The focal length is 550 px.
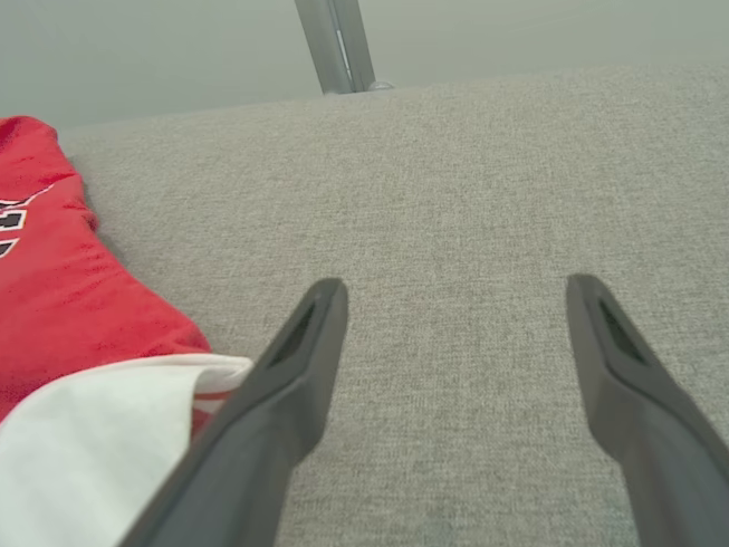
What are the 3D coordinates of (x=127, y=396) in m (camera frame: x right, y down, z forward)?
(-0.061, 0.032, 0.152)

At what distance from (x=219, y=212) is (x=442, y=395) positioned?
6.32 inches

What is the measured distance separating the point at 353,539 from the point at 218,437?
0.092m

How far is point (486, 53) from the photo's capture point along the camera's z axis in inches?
26.16

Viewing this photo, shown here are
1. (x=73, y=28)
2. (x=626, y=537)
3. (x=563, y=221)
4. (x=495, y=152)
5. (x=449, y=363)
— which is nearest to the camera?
(x=626, y=537)

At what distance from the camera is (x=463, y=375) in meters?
0.180

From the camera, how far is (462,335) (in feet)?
0.628

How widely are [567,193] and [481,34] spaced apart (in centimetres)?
48.8

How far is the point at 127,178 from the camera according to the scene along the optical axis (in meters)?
0.340

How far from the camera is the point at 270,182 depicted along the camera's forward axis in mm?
296

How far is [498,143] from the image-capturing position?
0.931ft

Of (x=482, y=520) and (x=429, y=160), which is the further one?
(x=429, y=160)

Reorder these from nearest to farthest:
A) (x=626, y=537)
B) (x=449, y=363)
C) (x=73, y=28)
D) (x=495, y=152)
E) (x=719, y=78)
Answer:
(x=626, y=537)
(x=449, y=363)
(x=495, y=152)
(x=719, y=78)
(x=73, y=28)

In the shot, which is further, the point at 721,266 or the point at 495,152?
the point at 495,152

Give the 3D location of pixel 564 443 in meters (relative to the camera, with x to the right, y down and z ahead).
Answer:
(0.058, 0.050, 0.156)

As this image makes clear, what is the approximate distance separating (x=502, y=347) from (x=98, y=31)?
2.400 ft

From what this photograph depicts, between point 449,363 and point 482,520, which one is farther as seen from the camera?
point 449,363

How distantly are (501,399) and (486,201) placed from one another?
0.104 m

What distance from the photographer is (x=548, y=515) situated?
0.144 m

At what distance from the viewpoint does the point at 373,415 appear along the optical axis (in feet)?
0.582

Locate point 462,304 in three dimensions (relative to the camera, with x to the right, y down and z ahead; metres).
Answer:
(0.036, 0.011, 0.202)

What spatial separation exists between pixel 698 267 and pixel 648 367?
14.1 cm

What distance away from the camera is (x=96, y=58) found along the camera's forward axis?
0.740m
